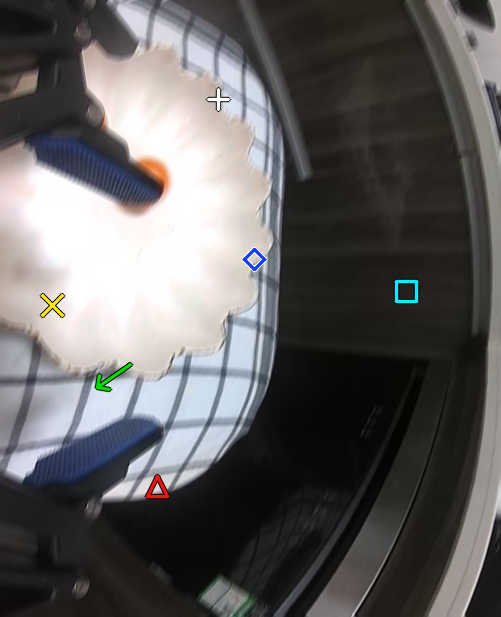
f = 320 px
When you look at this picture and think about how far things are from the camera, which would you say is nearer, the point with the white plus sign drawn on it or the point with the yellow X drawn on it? point with the yellow X drawn on it
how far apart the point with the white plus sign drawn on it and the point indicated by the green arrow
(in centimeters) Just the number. 29.9
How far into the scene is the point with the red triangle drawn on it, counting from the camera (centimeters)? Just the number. 29.3
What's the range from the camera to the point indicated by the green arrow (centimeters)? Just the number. 24.7
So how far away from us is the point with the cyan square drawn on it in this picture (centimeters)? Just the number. 60.0
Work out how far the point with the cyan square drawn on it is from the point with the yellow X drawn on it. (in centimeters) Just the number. 61.9
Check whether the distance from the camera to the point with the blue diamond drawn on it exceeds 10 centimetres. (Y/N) Y.
